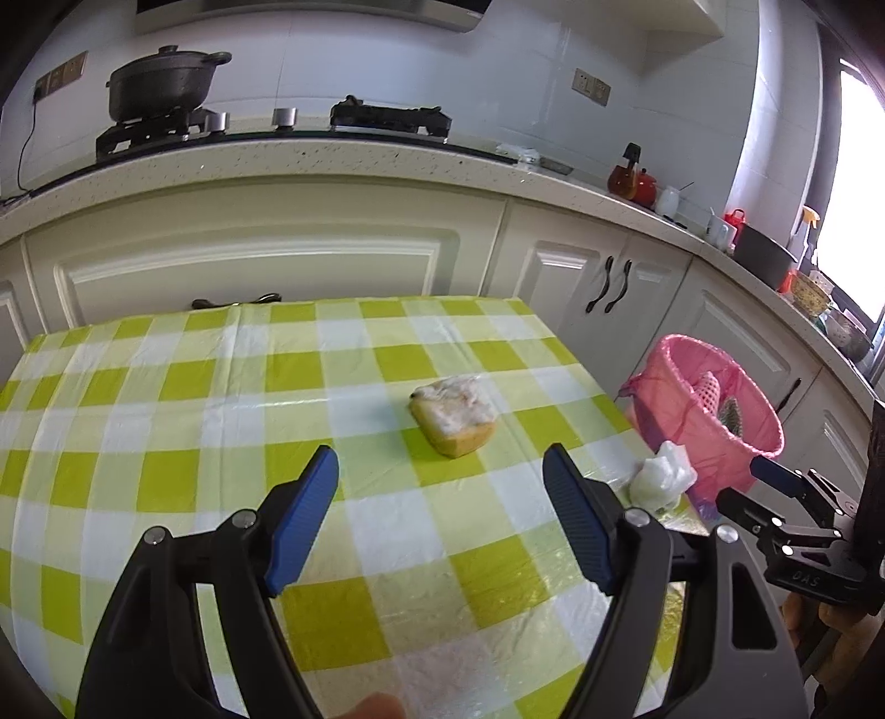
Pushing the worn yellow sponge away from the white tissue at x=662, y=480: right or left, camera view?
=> Left
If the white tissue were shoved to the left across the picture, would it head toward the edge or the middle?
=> The middle
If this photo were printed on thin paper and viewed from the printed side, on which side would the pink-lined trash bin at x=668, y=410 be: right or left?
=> Right
